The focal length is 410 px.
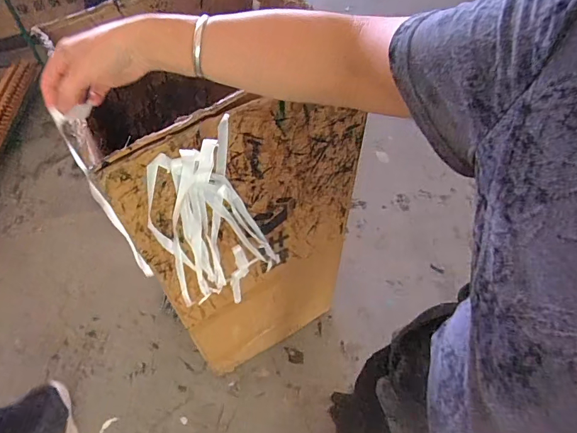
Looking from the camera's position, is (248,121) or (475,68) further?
(248,121)

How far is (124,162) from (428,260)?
1285mm

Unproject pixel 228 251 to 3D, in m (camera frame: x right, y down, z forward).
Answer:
(-0.118, 0.065, 0.790)

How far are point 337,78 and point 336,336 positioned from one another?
1085mm

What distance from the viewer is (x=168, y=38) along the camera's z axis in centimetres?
38.4

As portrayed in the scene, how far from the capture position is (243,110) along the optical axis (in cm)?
53.6

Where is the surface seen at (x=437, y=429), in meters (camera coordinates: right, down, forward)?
(0.116, 0.170, 0.378)

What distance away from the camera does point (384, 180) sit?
158.7 centimetres

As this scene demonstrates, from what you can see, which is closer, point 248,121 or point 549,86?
point 549,86

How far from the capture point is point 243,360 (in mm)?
1272

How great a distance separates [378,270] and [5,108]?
1.654 metres

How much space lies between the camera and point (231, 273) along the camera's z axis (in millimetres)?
856

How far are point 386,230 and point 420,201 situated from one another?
0.539ft

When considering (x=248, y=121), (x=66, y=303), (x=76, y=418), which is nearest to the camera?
(x=248, y=121)

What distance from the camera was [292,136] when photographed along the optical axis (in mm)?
635

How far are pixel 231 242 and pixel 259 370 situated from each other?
2.099 ft

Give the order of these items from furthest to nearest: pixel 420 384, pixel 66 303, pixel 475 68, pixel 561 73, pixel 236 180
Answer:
pixel 66 303 → pixel 236 180 → pixel 420 384 → pixel 475 68 → pixel 561 73

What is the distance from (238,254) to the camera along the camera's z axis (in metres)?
0.818

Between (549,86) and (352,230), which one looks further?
(352,230)

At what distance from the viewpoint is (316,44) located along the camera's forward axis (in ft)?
1.212

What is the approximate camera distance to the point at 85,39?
0.370 meters

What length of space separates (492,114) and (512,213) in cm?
5.8

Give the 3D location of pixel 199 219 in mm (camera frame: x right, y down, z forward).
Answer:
(-148, 4, 663)
